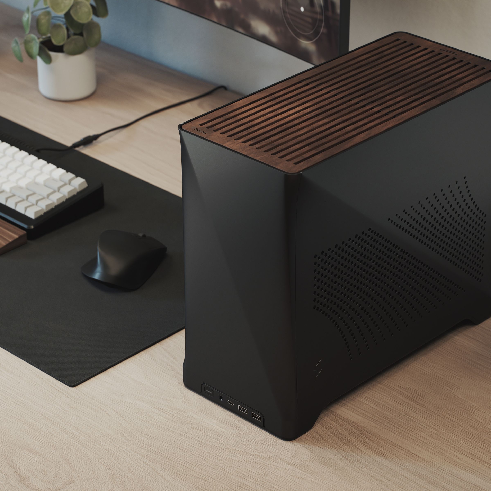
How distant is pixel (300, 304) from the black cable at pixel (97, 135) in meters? 0.65
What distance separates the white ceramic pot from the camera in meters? 1.75
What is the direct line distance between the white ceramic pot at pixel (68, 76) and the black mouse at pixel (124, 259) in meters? 0.51
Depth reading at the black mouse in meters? 1.35
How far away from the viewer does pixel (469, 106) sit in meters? 1.20
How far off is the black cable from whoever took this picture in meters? 1.66
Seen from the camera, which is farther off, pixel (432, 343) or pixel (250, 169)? pixel (432, 343)
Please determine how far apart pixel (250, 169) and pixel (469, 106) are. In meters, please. 0.28
